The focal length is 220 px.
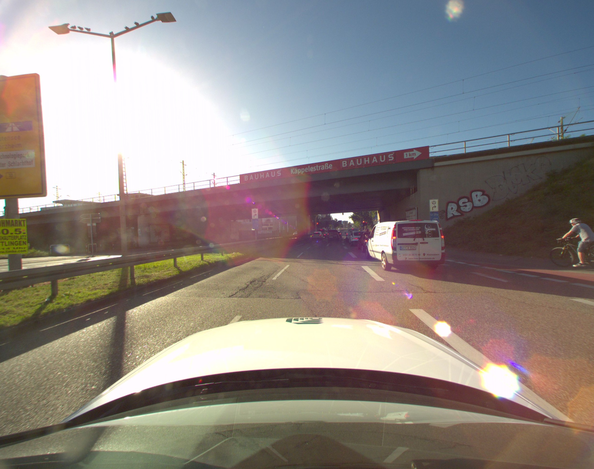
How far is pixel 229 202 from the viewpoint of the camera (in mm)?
27053

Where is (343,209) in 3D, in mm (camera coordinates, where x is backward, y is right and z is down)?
(-41964, 7918, -4476)

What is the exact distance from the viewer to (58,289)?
4910 mm

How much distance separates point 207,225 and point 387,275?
4475cm

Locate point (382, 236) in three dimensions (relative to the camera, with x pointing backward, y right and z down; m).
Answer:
(-8.77, 3.21, 0.14)

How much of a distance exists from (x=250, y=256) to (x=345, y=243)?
42.4ft

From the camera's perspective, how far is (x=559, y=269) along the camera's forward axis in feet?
23.3

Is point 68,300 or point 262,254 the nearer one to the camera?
point 68,300

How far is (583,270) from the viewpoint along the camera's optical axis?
22.2 feet

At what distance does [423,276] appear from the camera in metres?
6.81

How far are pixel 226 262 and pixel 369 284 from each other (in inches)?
284

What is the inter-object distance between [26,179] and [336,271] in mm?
8911

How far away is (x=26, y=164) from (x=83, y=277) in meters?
3.28

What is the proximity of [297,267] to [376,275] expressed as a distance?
3.11m

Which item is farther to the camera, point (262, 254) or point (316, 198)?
point (316, 198)

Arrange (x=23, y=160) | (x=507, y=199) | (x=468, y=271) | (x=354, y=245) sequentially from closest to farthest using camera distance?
(x=23, y=160)
(x=468, y=271)
(x=507, y=199)
(x=354, y=245)

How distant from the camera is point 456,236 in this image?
14.1 metres

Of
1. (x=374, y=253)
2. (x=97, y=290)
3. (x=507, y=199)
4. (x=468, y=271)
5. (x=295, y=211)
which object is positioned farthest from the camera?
(x=295, y=211)

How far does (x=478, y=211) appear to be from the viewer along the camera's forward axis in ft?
54.8

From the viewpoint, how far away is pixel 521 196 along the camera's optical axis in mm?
15287

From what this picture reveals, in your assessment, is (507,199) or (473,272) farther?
(507,199)

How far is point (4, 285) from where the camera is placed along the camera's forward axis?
3.80 metres

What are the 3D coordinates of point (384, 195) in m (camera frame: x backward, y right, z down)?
(-25.56, 9.63, -4.23)
